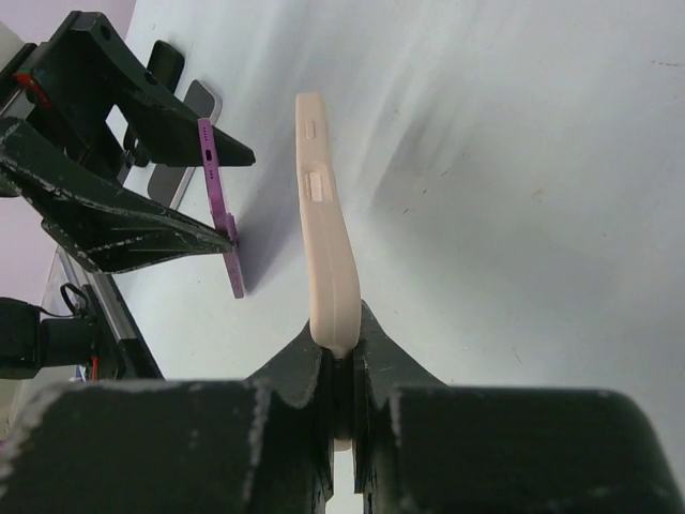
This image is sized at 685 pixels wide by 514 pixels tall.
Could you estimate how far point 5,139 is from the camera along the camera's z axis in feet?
0.586

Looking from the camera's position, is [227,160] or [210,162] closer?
[210,162]

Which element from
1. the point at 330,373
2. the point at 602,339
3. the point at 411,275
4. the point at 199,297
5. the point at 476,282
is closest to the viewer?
the point at 330,373

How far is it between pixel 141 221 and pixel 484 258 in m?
0.186

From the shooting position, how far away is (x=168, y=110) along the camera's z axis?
264 millimetres

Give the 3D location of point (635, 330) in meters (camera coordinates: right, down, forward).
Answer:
(0.119, 0.029, 0.171)

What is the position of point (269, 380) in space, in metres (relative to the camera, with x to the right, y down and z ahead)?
(-0.015, 0.023, 0.079)

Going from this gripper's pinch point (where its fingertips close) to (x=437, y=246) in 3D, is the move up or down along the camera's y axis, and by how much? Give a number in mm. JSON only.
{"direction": "up", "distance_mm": 24}

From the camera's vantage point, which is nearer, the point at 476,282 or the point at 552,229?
the point at 552,229

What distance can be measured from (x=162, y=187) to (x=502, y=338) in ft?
1.342

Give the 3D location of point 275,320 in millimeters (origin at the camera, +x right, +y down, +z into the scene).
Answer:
(-56, 48, 329)

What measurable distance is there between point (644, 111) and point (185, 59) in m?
0.478

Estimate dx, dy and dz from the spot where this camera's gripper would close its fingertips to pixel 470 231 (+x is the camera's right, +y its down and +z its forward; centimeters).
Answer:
(6.7, -3.2, 7.6)

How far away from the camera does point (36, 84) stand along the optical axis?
8.15 inches

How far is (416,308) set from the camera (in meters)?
0.243

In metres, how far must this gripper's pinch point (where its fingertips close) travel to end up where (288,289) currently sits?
0.178

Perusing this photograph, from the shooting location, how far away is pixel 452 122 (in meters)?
0.240

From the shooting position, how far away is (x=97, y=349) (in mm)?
548

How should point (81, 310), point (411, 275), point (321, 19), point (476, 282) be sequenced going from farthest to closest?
point (81, 310) → point (321, 19) → point (411, 275) → point (476, 282)

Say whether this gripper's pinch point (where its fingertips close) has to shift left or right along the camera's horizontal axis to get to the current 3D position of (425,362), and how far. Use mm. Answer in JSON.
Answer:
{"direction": "right", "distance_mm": 45}

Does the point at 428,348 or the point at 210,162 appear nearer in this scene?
the point at 428,348

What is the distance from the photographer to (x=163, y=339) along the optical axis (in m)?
0.456

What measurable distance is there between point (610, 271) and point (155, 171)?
0.471 m

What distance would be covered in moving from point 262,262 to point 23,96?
18.8cm

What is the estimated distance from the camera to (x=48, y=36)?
62.1cm

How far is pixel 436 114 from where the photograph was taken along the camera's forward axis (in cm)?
24.8

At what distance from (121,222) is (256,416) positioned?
0.234m
